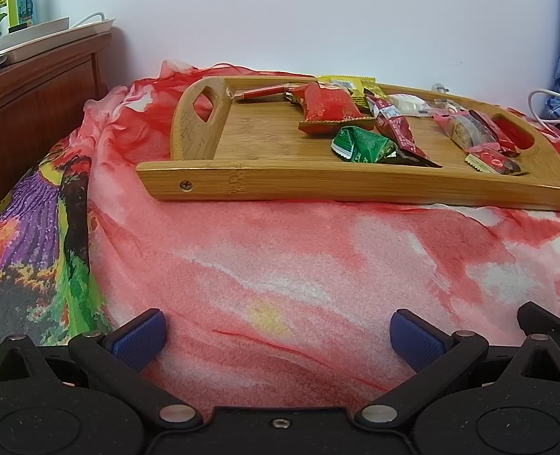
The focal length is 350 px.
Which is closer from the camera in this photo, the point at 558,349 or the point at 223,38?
the point at 558,349

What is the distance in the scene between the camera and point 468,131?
0.29 m

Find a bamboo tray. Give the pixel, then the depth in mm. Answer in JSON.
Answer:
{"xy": [264, 182], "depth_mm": 210}

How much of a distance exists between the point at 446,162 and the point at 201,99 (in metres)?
0.24

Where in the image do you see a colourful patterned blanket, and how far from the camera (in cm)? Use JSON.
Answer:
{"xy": [6, 253], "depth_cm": 18.5}

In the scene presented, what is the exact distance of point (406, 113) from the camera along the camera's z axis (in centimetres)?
35.1

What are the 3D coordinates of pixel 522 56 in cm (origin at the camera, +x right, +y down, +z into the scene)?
(53.9, -38.1, 55.4)

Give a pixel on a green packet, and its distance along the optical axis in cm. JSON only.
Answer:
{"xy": [364, 145], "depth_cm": 23.5}

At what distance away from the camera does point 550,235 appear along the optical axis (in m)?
0.21

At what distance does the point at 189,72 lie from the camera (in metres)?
0.54

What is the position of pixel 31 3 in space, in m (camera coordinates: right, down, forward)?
(-0.461, -0.418, 0.408)

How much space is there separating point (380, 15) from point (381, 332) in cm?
60.7

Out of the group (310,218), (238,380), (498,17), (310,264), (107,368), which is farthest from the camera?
(498,17)

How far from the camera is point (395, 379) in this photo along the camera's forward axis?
0.13 meters

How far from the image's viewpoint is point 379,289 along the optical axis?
0.17 meters

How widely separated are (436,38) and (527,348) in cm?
67.5

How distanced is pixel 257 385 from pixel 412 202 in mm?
159

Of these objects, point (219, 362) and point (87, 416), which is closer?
point (87, 416)

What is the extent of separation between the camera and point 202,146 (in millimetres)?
247

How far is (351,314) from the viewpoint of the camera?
0.513ft

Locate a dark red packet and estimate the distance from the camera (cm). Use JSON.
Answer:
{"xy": [398, 131], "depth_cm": 26.4}
